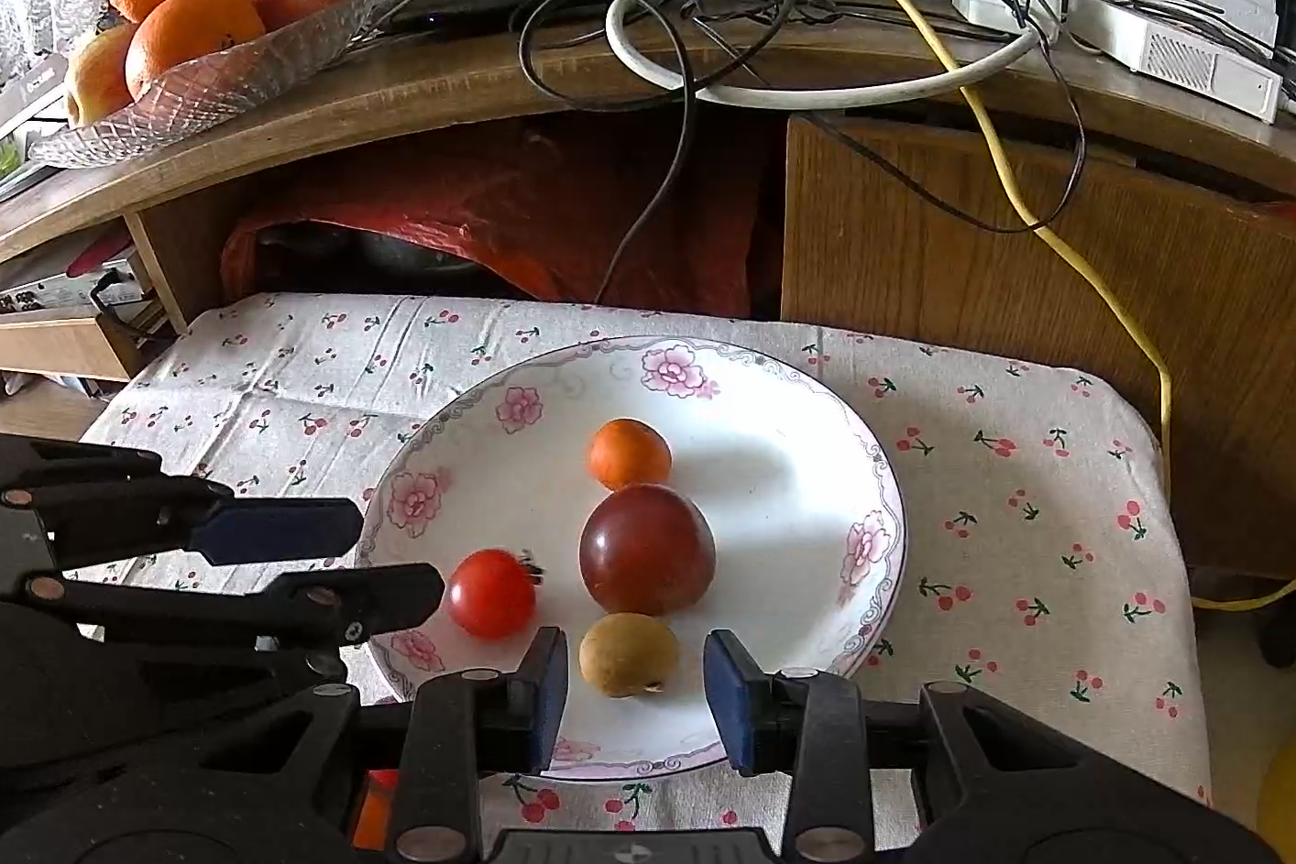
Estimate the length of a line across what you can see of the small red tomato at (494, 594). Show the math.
Actual size ≈ 2.8 cm
Edges: (465, 631), (520, 562)
Apparent size = √((520 − 465)² + (631 − 562)²) = 88 px
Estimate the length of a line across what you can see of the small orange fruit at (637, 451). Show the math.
Actual size ≈ 3.0 cm
Edges: (586, 459), (668, 447)
Apparent size = √((668 − 586)² + (459 − 447)²) = 83 px
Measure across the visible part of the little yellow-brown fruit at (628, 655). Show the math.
Actual size ≈ 2.4 cm
Edges: (628, 613), (628, 695)
Apparent size = 695 − 613 = 82 px
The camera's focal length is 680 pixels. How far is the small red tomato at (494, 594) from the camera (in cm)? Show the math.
Depth = focal length × actual size ÷ apparent size = 680 × 2.8 ÷ 88 = 21.6 cm
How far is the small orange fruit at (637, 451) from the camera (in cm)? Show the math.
Depth = focal length × actual size ÷ apparent size = 680 × 3.0 ÷ 83 = 24.6 cm
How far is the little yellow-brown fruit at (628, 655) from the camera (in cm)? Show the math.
Depth = focal length × actual size ÷ apparent size = 680 × 2.4 ÷ 82 = 19.9 cm
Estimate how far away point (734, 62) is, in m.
0.214
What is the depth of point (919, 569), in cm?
22.3
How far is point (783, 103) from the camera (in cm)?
21.4
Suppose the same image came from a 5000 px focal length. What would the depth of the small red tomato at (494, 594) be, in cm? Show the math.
Depth = focal length × actual size ÷ apparent size = 5000 × 2.8 ÷ 88 = 159.1 cm
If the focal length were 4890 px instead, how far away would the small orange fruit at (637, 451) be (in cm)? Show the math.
Depth = focal length × actual size ÷ apparent size = 4890 × 3.0 ÷ 83 = 176.7 cm
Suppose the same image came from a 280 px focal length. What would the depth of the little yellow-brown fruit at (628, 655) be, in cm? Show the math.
Depth = focal length × actual size ÷ apparent size = 280 × 2.4 ÷ 82 = 8.2 cm
